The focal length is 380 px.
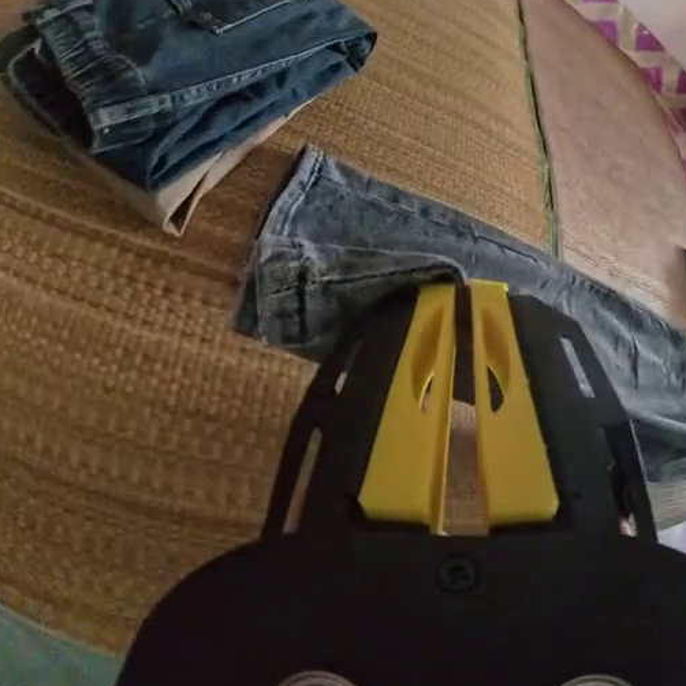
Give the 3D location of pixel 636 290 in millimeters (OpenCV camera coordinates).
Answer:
(708, -111, 749)

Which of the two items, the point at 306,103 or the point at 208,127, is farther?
the point at 306,103

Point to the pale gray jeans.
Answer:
(453,268)

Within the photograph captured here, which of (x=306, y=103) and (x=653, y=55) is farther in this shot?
(x=653, y=55)

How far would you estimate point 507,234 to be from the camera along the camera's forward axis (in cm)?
59.8

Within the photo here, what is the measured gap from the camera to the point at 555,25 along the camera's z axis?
1153mm

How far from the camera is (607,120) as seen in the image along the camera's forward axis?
102.0 centimetres

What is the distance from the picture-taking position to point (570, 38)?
117.7 cm

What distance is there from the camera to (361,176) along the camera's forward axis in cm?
52.0

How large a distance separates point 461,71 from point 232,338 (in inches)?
29.82

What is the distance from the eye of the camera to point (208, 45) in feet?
1.152

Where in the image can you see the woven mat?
(14,375)

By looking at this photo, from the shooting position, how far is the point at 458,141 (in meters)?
0.629

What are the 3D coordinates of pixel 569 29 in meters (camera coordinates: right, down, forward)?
(0.997, -1.525, 1.226)

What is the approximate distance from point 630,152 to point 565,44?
0.597m

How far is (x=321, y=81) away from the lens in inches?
20.30

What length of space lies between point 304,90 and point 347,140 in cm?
10.1

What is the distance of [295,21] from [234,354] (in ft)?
1.439

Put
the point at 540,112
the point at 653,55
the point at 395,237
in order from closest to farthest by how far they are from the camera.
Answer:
1. the point at 395,237
2. the point at 540,112
3. the point at 653,55
